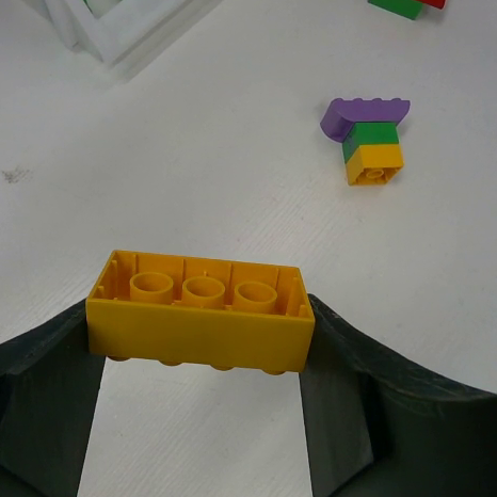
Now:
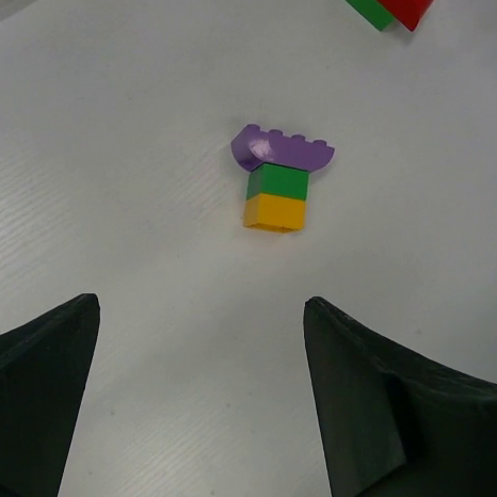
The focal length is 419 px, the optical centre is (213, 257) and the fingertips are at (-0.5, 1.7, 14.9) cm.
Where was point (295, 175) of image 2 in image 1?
[385, 126]
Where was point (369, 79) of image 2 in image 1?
[417, 54]
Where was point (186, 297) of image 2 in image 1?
[317, 250]
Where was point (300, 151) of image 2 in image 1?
[382, 109]
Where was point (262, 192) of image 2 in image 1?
[361, 144]
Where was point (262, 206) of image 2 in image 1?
[364, 154]
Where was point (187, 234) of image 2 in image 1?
[304, 200]
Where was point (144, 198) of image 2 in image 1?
[263, 179]
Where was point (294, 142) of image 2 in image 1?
[375, 103]
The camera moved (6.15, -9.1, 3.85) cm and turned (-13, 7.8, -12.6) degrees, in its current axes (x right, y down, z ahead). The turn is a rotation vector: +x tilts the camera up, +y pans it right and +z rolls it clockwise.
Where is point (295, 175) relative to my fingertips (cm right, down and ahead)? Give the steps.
Match in image 1: (385, 126)
Lens distortion: small
Without the rotation = (385, 126) rotated by (13, -7.8, 12.6) degrees = (369, 61)
Disparity in y = 61 − 175 = -114 px
Pixels from centre = 61 − 257 = -196 px
Depth = (focal length × move down − pixels from centre × move ahead) ÷ disparity = (419 × (-9.1) − (-196) × 3.85) ÷ (-114) = (-3812.9 − (-754.6)) ÷ (-114) = -3058.3 ÷ (-114) = 26.8 cm
Right of the camera = (x − centre x) × depth ÷ focal length = (295 − 213) × 26.8 ÷ 419 = 5.2 cm
Down from the camera = (y − centre y) × depth ÷ focal length = (175 − 257) × 26.8 ÷ 419 = -5.2 cm
From the fingertips = (right, down, depth) − fingertips = (5.2, -5.2, 26.8) − (-0.5, 1.7, 14.9) = (5.7, -6.9, 11.9) cm
Would the fingertips close on that exact spot? no
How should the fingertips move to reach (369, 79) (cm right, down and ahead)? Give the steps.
Match in image 1: (417, 54)
Lens distortion: small
Without the rotation = (417, 54) rotated by (13, -7.8, 12.6) degrees = (424, -10)
Disparity in y = -10 − 79 = -89 px
Pixels from centre = -10 − 257 = -267 px
Depth = (focal length × move down − pixels from centre × move ahead) ÷ disparity = (419 × (-9.1) − (-267) × 3.85) ÷ (-89) = (-3812.9 − (-1027.95)) ÷ (-89) = -2784.95 ÷ (-89) = 31.3 cm
Right of the camera ≈ 11.8 cm
Down from the camera ≈ -13.4 cm
From the fingertips = (right, down, depth) − fingertips = (11.8, -13.4, 31.3) − (-0.5, 1.7, 14.9) = (12.3, -15.1, 16.4) cm
Would the fingertips close on that exact spot? no
